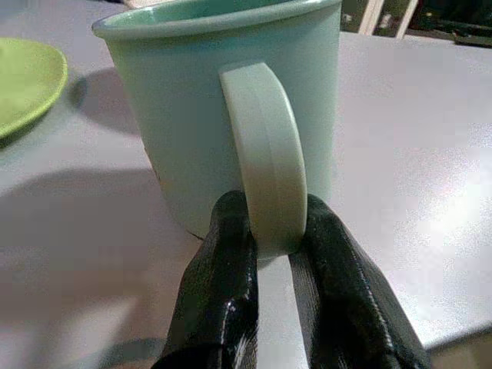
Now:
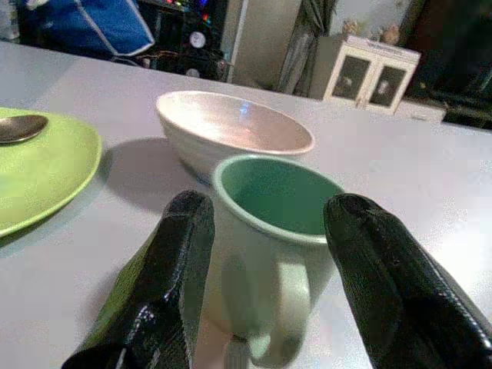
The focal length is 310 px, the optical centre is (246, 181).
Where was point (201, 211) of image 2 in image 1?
on the gripper
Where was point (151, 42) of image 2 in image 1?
out of view
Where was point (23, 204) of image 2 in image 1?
out of view
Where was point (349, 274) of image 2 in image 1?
on the gripper
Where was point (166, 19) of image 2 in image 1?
out of view
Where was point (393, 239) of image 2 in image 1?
on the gripper
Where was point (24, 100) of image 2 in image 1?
out of view
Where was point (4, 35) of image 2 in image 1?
out of view
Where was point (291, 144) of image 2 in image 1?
hidden
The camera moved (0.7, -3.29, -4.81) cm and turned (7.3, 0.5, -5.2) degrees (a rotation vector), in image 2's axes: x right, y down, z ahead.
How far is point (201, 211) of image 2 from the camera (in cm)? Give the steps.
Match in image 1: it moves with the camera, so can't triangulate
Depth by eye ≈ 8.6 cm
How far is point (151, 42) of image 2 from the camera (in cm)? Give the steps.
Match in image 1: out of view, so can't triangulate
Depth by eye ≈ 82.3 cm
